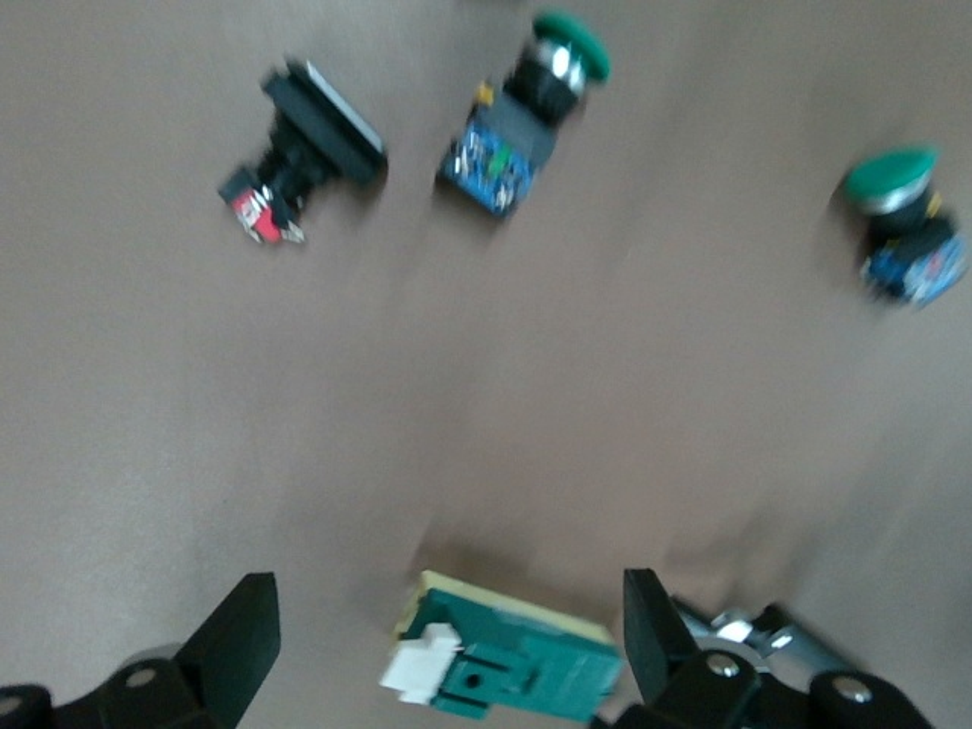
- jaw tips to the load switch located at (509, 669) forward along the gripper's axis (cm): 10.8
- the load switch located at (509, 669) left or right of hand: right
- Vertical TCP aim correction toward the load switch located at (509, 669) (wrist cam): down
